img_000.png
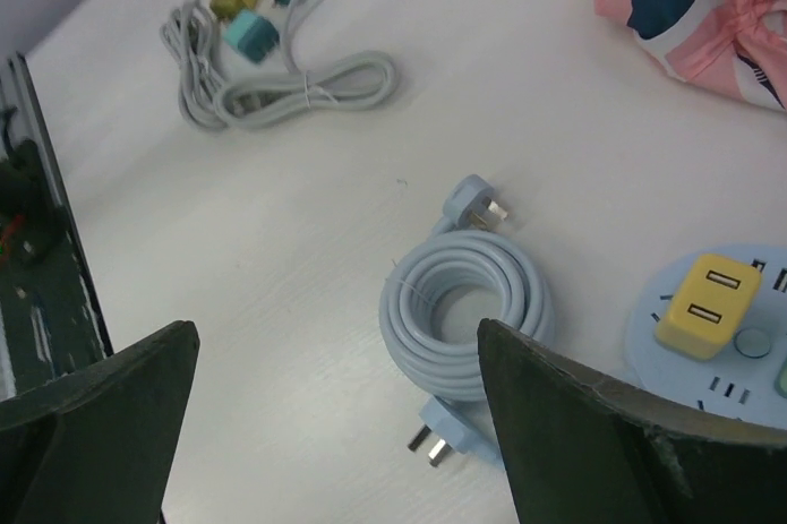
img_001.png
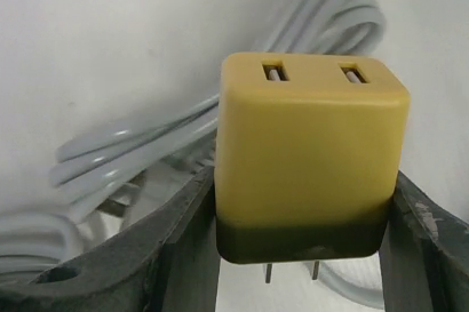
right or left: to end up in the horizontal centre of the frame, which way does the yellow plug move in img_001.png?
left
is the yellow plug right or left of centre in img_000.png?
right
